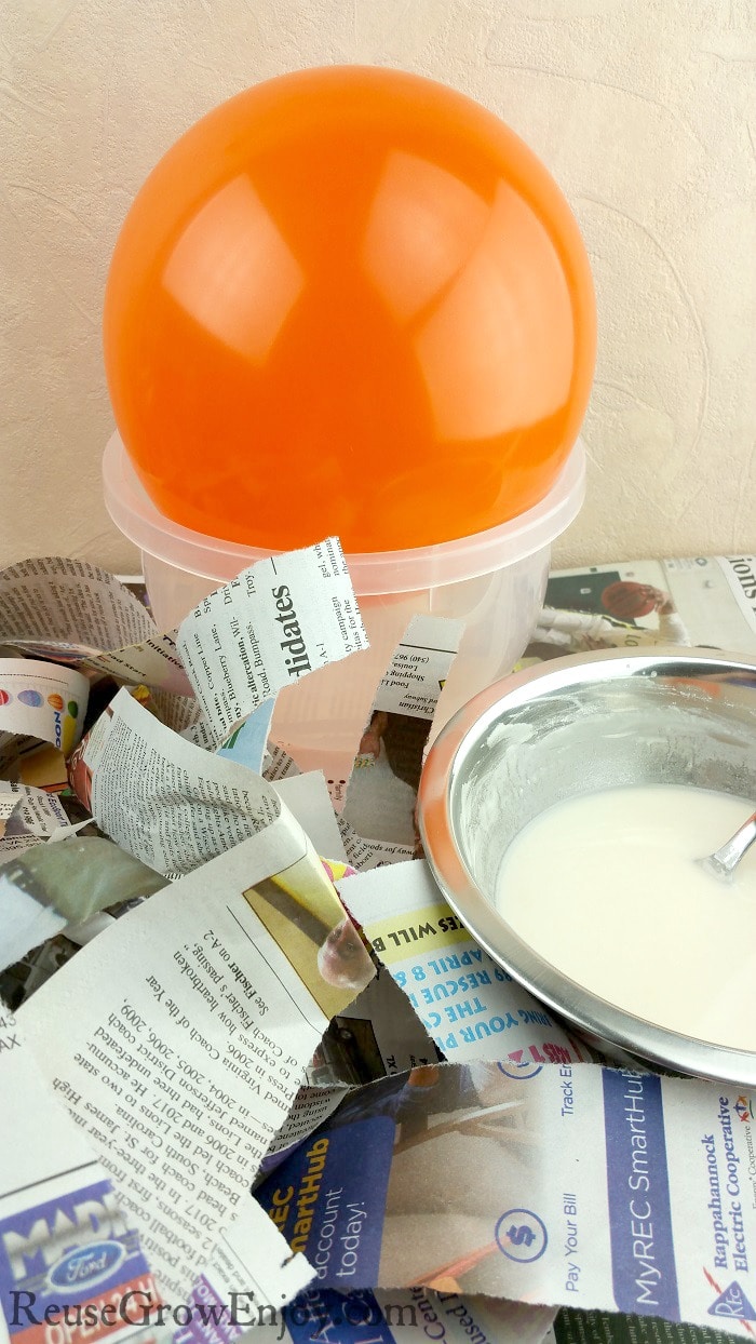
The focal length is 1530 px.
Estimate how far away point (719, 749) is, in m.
0.588
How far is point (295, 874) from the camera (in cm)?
44.8
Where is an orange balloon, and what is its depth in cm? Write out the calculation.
Position in the image: (347, 316)
Edges: (113, 392), (580, 243)
Size in pixels = √((580 − 113)² + (392 − 243)²) = 490 px
Physical size ≈ 16.8 cm
Distance = focal length × physical size / size in pixels = 1530 × 16.8 / 490 = 52.5 cm
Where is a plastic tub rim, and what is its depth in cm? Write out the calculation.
Position in the image: (360, 565)
Edges: (119, 528), (550, 540)
Size in pixels = √((550 − 119)² + (540 − 528)²) = 431 px
Physical size ≈ 16.0 cm
Distance = focal length × physical size / size in pixels = 1530 × 16.0 / 431 = 56.8 cm
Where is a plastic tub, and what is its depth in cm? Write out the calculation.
Position in the image: (380, 591)
Edges: (147, 588), (537, 612)
Size in pixels = √((537 − 147)² + (612 − 588)²) = 391 px
Physical size ≈ 15.1 cm
Distance = focal length × physical size / size in pixels = 1530 × 15.1 / 391 = 59.1 cm
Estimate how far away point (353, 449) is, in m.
0.521
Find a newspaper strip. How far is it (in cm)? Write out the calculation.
Position in the image: (192, 1039)
Edges: (160, 1281), (281, 817)
Size in pixels = √((281 − 160)² + (1281 − 817)²) = 480 px
Physical size ≈ 13.5 cm
Distance = focal length × physical size / size in pixels = 1530 × 13.5 / 480 = 43.0 cm
